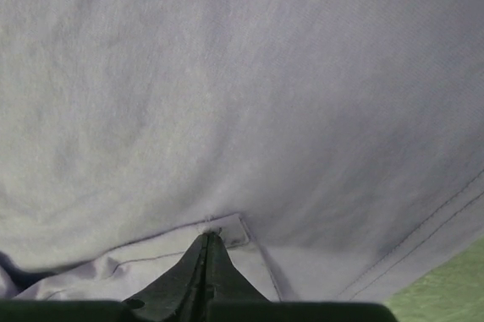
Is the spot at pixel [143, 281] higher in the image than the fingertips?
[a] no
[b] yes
a
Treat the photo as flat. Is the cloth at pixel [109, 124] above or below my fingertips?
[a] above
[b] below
a
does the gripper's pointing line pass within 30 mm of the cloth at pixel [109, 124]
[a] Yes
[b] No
b
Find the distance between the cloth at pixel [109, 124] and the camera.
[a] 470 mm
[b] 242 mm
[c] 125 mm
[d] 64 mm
c
